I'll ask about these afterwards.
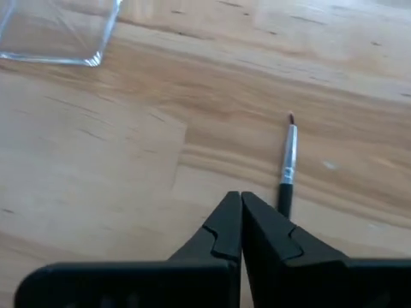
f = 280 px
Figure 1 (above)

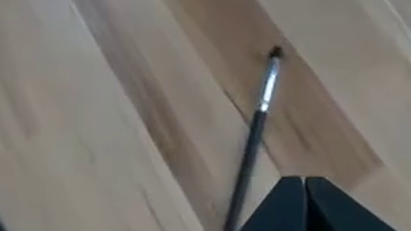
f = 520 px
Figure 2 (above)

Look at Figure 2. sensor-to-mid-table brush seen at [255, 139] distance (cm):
25.3
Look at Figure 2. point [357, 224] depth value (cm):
8.0
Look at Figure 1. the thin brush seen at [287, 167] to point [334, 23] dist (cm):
8.8
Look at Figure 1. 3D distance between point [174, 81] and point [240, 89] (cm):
3.5
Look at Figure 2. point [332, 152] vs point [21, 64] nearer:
point [332, 152]
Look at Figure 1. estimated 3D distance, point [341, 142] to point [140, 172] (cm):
10.2
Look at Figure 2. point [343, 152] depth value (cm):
24.3
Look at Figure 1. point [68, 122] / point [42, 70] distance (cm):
3.4
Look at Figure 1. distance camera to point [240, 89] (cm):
14.6
